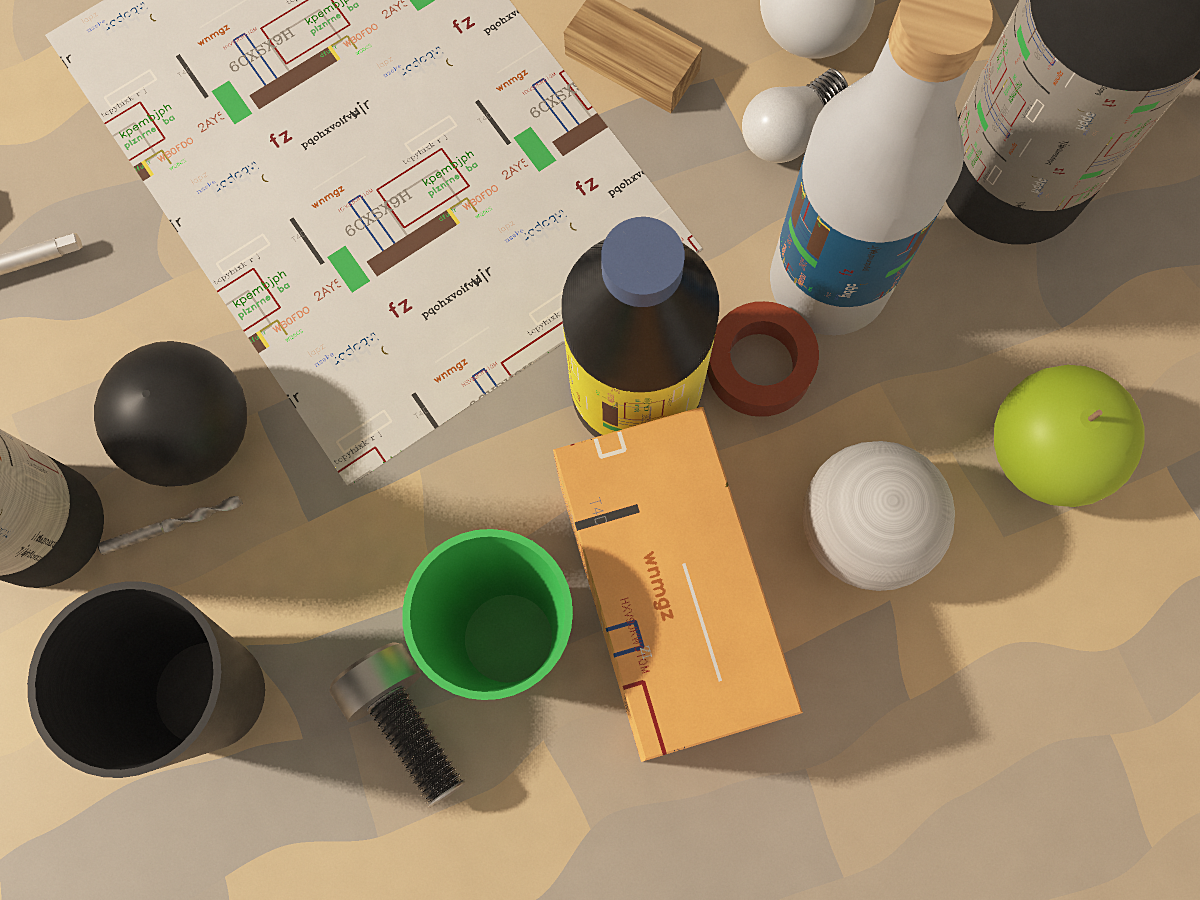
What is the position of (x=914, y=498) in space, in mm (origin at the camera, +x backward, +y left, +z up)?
(-546, -133, -21)

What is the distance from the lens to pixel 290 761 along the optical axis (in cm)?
58.7

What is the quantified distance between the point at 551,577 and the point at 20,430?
0.291 m

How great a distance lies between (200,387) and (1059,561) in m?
0.401

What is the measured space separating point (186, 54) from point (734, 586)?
0.404m

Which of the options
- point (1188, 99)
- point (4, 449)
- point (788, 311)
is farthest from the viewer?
point (1188, 99)

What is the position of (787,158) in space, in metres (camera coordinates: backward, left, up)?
(-0.636, -0.092, 0.144)

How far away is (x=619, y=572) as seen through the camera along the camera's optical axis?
530 millimetres

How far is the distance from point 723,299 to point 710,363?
44 millimetres

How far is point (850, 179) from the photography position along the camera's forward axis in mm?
490

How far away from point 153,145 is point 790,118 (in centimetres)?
32.3

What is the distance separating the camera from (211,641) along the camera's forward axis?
0.495 meters

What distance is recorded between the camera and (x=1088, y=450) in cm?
55.8

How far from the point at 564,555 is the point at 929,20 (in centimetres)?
29.6

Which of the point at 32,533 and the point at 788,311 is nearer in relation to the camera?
the point at 32,533

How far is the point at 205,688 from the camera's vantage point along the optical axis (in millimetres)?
591

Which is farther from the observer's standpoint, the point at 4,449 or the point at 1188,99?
the point at 1188,99

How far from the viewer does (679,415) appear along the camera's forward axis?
1.790 feet

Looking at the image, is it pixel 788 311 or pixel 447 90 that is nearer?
pixel 788 311

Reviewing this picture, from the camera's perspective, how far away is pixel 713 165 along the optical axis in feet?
2.149

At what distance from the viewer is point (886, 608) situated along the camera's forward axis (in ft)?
1.970

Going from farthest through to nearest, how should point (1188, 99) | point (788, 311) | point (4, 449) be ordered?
point (1188, 99) > point (788, 311) > point (4, 449)

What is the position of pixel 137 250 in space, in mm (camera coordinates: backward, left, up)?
(-648, 232, 100)
